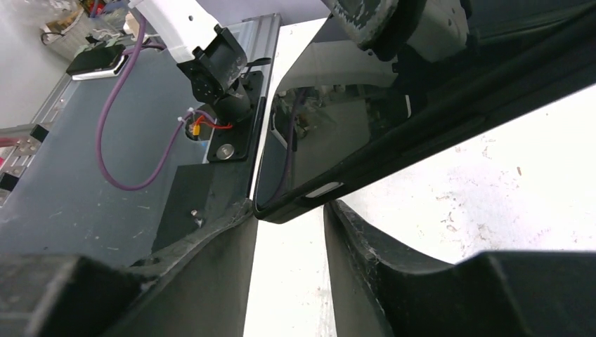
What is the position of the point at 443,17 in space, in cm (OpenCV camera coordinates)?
(3.0, -3.1, 6.2)

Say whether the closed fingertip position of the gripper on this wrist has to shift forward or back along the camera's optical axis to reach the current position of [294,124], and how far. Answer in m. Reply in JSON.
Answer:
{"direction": "back", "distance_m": 0.029}

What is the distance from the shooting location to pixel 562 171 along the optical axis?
1.140 feet

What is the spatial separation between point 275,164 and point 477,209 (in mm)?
317

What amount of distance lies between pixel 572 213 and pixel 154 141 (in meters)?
0.61

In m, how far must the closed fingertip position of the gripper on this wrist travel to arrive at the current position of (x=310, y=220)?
0.26

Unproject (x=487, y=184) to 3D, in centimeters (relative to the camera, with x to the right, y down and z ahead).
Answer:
(23.0, 2.0, 36.2)

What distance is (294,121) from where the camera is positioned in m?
0.12

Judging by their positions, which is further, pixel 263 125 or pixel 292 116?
pixel 263 125

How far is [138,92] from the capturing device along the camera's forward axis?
0.67 meters

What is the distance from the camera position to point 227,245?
0.292 ft

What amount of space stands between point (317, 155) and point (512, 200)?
35.1 cm

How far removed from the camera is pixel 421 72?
2.48 inches

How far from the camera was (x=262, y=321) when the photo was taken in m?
0.35

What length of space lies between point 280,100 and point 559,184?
0.37 meters

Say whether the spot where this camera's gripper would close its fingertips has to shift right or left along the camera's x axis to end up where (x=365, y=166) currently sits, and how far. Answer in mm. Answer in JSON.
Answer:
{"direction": "right", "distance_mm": 20}

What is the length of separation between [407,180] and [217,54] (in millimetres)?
303

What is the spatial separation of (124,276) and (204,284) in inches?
1.12

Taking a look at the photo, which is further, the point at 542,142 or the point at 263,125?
the point at 263,125

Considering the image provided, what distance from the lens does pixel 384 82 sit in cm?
7.3

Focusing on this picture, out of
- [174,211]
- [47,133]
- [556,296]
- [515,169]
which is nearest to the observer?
[556,296]

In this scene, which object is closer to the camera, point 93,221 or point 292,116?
point 292,116

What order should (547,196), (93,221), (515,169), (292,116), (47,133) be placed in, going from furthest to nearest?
(47,133) > (93,221) > (515,169) > (547,196) > (292,116)

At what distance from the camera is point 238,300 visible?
4.22 inches

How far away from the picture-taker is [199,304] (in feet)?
0.21

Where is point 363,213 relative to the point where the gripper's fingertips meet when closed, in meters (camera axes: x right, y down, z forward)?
(0.088, 0.039, 0.235)

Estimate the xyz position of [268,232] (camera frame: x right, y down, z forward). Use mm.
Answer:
(-36, 86, 404)
